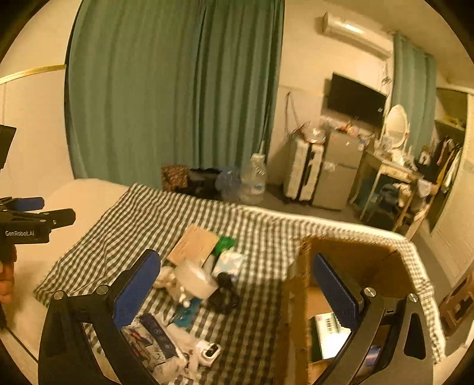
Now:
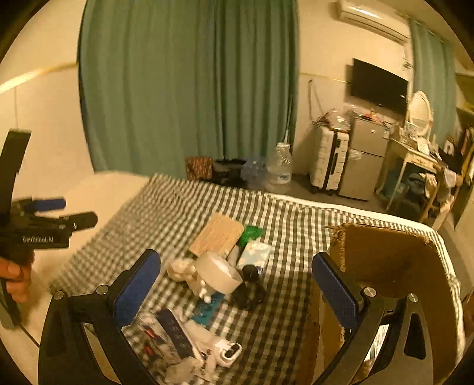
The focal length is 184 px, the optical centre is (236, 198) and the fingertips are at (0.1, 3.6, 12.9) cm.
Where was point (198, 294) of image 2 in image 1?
[177, 300]
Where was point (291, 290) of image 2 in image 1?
[263, 295]
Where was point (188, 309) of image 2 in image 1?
[168, 314]
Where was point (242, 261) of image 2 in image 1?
[217, 269]
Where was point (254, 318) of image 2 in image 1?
[230, 321]
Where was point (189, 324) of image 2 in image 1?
[170, 327]
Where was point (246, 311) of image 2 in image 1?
[222, 315]
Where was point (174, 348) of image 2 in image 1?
[160, 348]
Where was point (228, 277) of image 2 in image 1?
[204, 284]
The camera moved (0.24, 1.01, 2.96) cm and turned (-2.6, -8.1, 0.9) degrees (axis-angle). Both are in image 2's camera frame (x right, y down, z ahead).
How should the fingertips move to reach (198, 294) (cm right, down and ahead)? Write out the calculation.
Same point in image 1: (177, 300)
Lens distortion: too large to triangulate
Depth by eye ≈ 27.7 cm
Right of the camera ≈ -6.5 cm
Down from the camera ≈ 16.4 cm
Offset = (right, down, depth) − fingertips = (-6.5, 16.4, 27.7) − (0.1, 3.6, 12.9) = (-6.6, 12.8, 14.8) cm
Is that point where the fingertips would close? no
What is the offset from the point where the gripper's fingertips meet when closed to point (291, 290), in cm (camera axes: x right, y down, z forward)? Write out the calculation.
Same point in image 1: (263, 295)
Lens distortion: too large to triangulate
Depth by eye ≈ 29.9 cm
Right of the camera ≈ 10.2 cm
Down from the camera ≈ 17.1 cm
Offset = (right, down, depth) − fingertips = (10.2, 17.1, 29.9) − (0.1, 3.6, 12.9) = (10.1, 13.5, 17.0) cm
Is that point where the fingertips would close? no
